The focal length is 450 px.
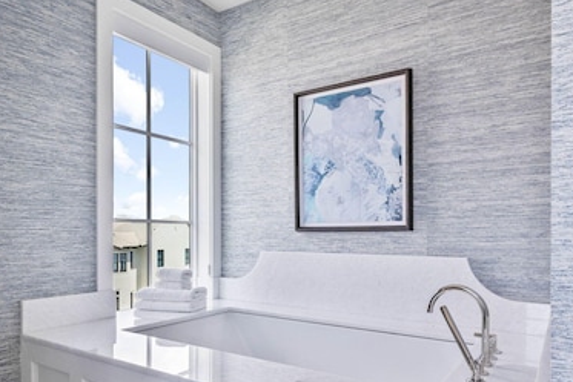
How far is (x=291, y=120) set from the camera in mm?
2928

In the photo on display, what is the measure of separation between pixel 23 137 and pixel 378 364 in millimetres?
2004

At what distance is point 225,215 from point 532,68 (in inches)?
80.1

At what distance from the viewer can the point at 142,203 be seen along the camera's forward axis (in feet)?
9.19

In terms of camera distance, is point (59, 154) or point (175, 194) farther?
point (175, 194)

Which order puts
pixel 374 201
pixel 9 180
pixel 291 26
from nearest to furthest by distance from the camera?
pixel 9 180 < pixel 374 201 < pixel 291 26

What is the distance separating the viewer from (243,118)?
3175 mm

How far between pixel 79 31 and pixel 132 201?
936mm

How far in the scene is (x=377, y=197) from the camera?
2513 mm

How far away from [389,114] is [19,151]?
184 cm

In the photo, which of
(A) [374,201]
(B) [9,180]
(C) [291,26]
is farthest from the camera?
(C) [291,26]

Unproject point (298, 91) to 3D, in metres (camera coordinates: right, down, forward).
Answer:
(0.08, -0.61, 2.91)

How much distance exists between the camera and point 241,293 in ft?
9.82

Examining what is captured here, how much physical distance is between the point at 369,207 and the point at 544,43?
3.69ft

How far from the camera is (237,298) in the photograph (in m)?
3.01

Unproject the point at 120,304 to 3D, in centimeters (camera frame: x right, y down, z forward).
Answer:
(-98, 68, 268)

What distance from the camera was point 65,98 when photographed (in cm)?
236

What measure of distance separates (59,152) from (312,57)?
1539mm

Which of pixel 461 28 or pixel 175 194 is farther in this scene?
pixel 175 194

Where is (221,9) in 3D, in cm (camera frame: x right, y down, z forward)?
(-44, -124, 331)

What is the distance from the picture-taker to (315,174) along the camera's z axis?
2.76 metres

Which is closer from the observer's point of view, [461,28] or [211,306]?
[461,28]

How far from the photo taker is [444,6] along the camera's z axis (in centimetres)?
240
